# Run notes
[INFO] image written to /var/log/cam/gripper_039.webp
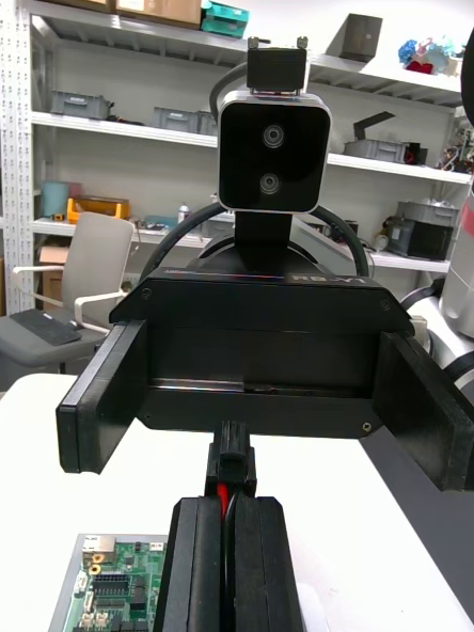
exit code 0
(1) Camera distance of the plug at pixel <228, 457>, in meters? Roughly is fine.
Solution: about 0.1 metres
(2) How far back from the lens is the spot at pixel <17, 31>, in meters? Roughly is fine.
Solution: about 2.1 metres
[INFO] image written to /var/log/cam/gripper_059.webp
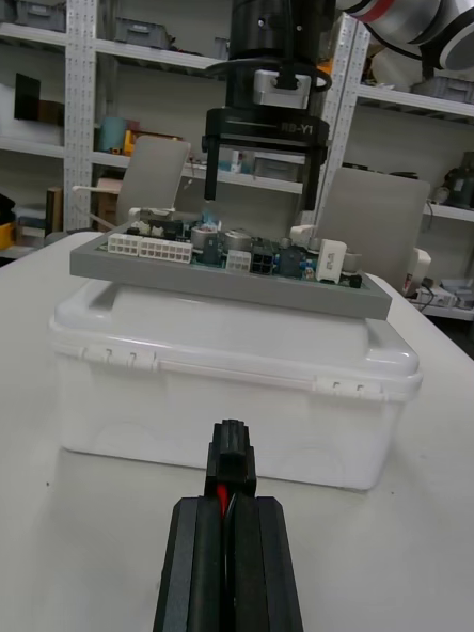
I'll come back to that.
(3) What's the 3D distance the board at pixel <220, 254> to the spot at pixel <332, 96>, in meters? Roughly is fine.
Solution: about 2.4 metres
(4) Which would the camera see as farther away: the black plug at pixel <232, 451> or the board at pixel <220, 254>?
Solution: the board
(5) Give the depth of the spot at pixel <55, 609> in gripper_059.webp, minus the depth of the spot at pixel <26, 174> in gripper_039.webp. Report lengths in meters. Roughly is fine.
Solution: -2.1 metres
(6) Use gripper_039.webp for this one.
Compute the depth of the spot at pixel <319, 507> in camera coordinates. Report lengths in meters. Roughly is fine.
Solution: about 0.7 metres
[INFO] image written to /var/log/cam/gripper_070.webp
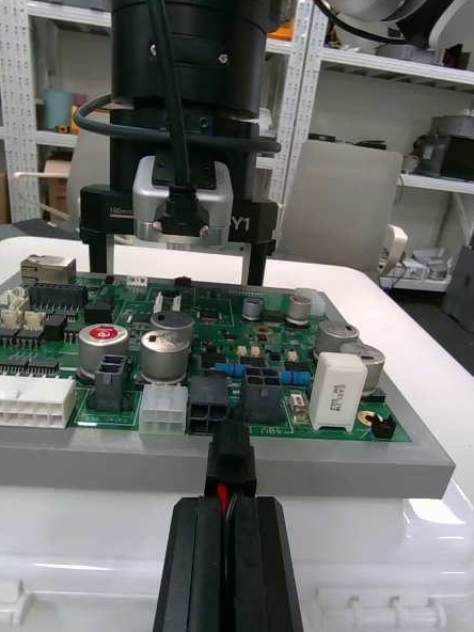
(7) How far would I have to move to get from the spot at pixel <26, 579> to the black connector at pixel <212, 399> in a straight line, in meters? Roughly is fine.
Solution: about 0.1 metres
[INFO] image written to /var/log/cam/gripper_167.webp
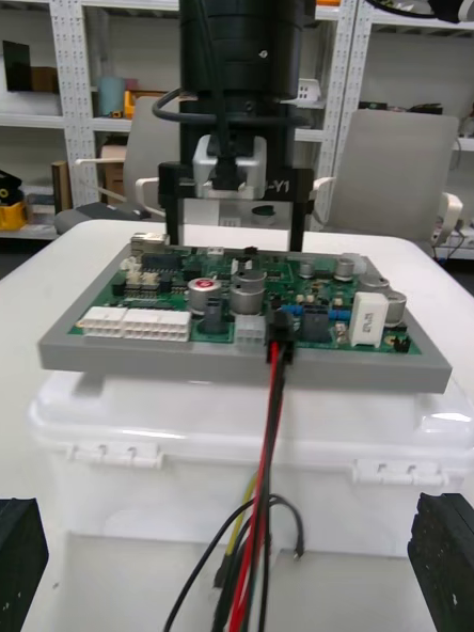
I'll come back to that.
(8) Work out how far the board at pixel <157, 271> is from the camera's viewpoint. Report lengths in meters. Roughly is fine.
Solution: about 0.3 metres
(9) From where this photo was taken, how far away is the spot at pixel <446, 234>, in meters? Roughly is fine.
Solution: about 1.6 metres
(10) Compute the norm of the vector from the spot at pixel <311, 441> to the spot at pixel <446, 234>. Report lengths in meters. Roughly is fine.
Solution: about 1.7 metres
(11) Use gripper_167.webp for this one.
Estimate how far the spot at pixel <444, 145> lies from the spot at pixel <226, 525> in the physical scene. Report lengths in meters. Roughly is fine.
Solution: about 1.8 metres
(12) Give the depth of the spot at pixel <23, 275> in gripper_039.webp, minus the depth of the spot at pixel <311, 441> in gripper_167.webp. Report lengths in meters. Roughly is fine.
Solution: 1.9 metres
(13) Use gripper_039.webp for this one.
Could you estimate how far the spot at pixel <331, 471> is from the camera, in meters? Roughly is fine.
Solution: about 0.7 metres
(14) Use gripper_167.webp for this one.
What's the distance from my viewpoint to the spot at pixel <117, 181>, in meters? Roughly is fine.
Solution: about 2.2 metres
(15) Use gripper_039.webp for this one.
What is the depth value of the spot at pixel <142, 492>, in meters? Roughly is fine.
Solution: about 0.6 metres
